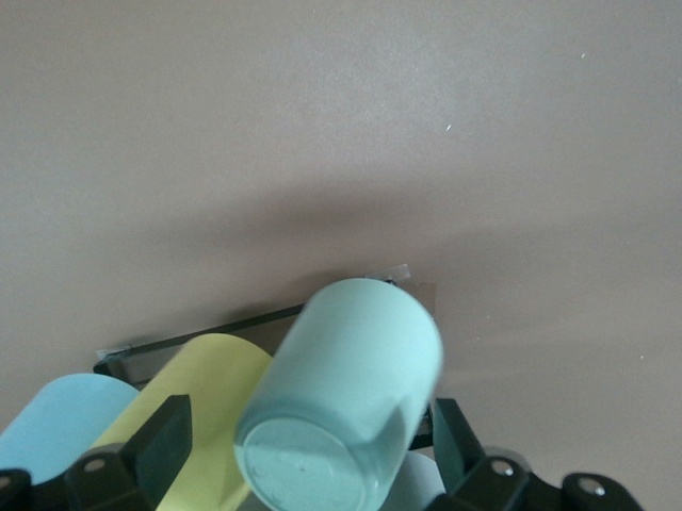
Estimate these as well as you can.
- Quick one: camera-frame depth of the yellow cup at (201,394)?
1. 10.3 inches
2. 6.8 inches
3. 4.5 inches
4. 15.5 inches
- 2. 6.8 inches
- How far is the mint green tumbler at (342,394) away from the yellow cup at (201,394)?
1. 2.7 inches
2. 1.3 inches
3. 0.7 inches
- 1. 2.7 inches
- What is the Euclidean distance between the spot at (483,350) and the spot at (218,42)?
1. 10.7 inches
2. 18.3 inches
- 1. 10.7 inches
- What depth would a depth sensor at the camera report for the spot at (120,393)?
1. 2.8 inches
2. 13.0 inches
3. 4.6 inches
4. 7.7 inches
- 4. 7.7 inches
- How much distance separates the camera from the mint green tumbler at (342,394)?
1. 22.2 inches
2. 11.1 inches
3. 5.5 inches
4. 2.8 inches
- 3. 5.5 inches
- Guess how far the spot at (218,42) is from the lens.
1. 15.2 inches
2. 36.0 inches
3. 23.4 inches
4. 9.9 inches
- 4. 9.9 inches
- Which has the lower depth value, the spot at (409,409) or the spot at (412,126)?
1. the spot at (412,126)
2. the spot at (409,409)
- 2. the spot at (409,409)
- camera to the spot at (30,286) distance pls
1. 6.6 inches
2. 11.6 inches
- 2. 11.6 inches
